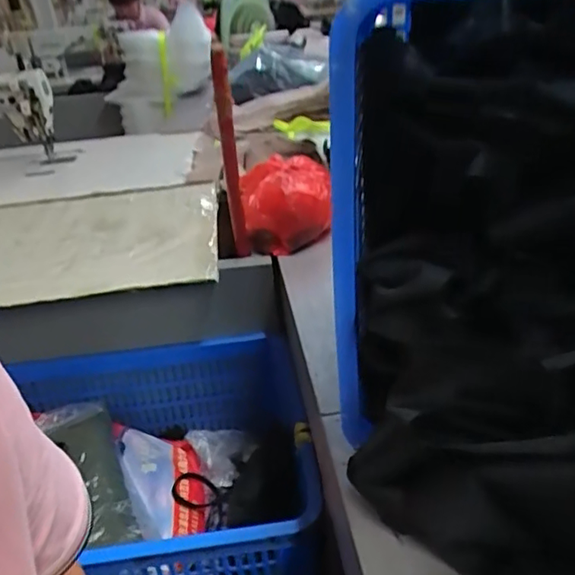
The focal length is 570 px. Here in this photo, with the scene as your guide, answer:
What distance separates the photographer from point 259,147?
123.3 cm

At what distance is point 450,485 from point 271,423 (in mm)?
661

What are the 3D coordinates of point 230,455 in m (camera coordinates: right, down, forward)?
(-0.107, 0.316, 1.070)

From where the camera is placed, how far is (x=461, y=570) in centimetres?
44.1

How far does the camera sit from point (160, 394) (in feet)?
3.270

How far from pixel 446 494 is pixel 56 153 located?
1368 millimetres

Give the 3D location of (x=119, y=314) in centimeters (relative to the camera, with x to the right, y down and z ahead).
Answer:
(-28.6, 4.6, 96.3)

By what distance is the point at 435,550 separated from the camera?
45.3cm

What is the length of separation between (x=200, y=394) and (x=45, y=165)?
32.40 inches

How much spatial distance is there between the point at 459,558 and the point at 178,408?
663mm

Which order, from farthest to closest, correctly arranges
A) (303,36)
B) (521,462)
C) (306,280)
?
(303,36) > (306,280) > (521,462)

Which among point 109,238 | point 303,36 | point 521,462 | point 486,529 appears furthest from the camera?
point 303,36

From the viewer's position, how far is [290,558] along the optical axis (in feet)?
2.359

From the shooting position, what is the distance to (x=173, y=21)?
2.079 metres

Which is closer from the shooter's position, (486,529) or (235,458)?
(486,529)

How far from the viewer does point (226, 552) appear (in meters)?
0.645

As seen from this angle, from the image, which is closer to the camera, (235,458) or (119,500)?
(119,500)

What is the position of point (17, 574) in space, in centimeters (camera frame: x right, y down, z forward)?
(-13.1, 13.9, 27.5)

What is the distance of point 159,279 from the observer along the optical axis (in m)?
0.873

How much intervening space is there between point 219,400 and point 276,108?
2.653 feet

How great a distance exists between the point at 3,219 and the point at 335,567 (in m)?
0.905

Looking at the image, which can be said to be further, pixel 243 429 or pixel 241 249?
pixel 243 429

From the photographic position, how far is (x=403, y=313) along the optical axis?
44.6 centimetres
